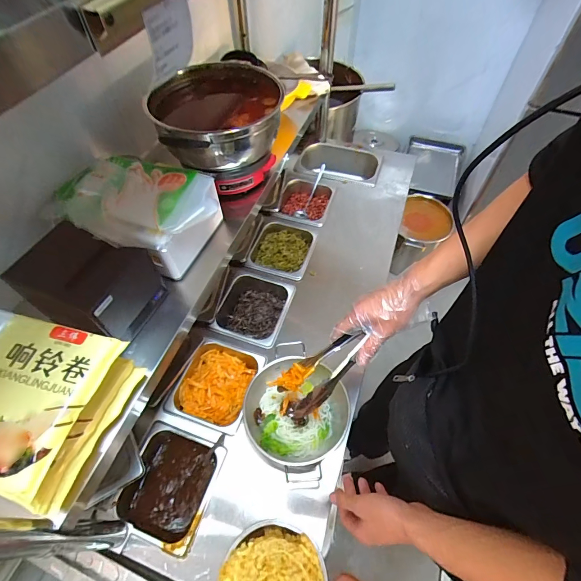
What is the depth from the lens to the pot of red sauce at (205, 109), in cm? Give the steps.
Edges: (143, 109), (281, 109)
Real span across the line of sight ≈ 26.1 cm
Apparent span = 281 − 143 = 138 px
Focal length ≈ 340 px
Distance from the camera = focal length × real span / apparent span = 340 × 26.1 / 138 = 64.3 cm
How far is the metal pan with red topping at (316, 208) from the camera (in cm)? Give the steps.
Edges: (281, 196), (328, 207)
Real span across the line of sight ≈ 14.6 cm
Apparent span = √((328 − 281)² + (207 − 196)²) = 48 px
Distance from the camera = focal length × real span / apparent span = 340 × 14.6 / 48 = 103.4 cm
